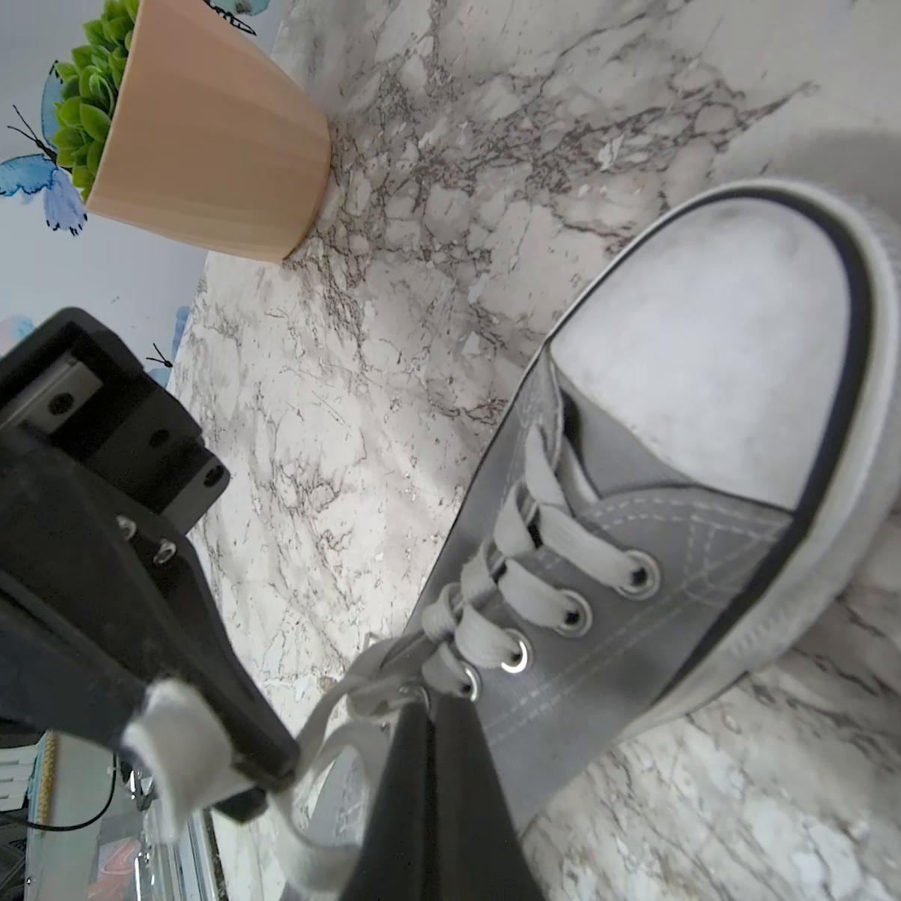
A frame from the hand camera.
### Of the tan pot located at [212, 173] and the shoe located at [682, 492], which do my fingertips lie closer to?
shoe

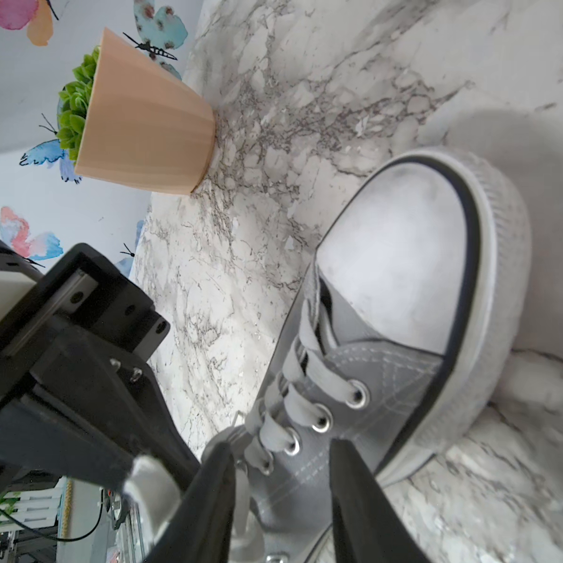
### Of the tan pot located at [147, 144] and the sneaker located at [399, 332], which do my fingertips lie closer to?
sneaker

